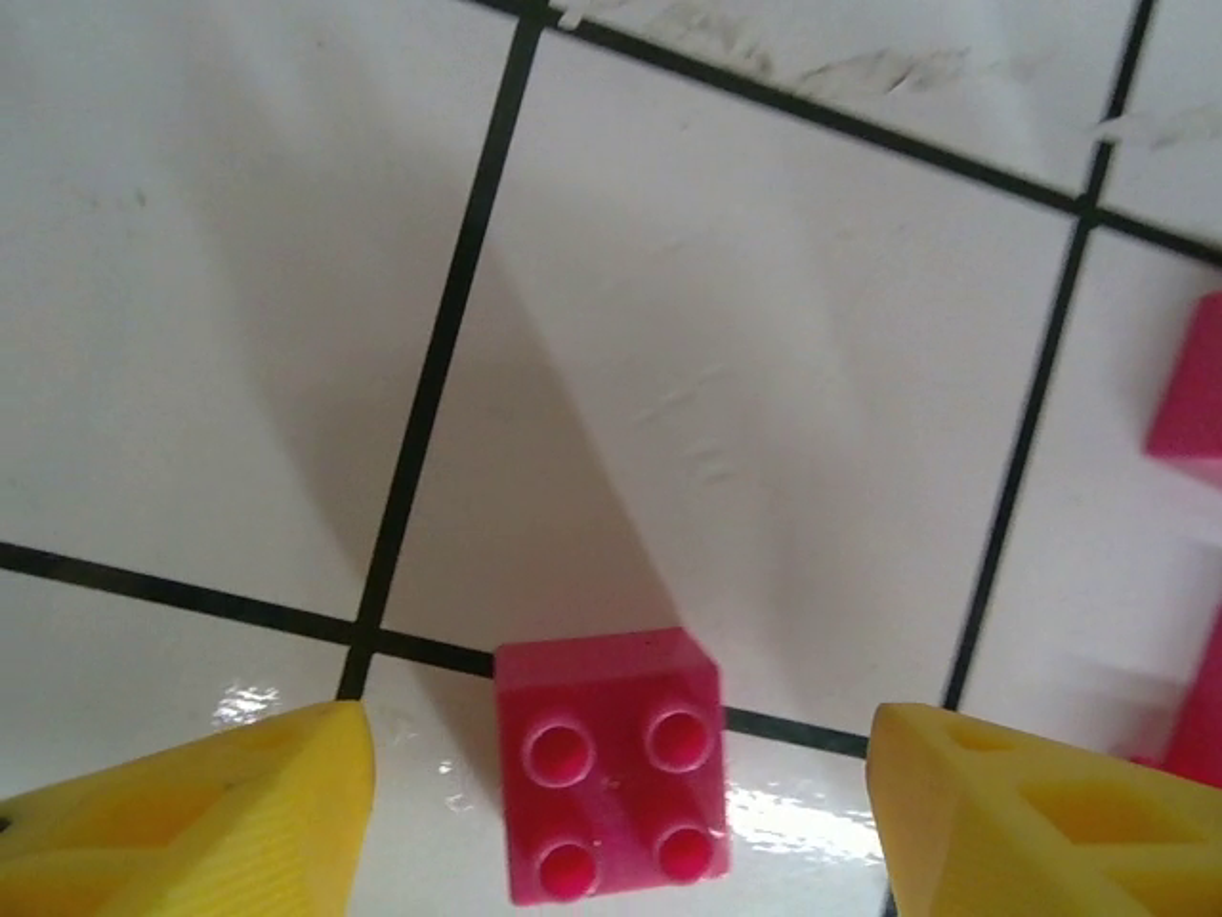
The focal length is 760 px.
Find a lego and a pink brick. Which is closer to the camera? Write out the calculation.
Lego: at (608, 721), depth ~ 10.2 cm
Pink brick: at (1186, 434), depth ~ 12.8 cm
Depths: 10.2 < 12.8
Closer: lego
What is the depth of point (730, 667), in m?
0.126
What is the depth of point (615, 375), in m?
0.120
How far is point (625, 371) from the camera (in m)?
0.120
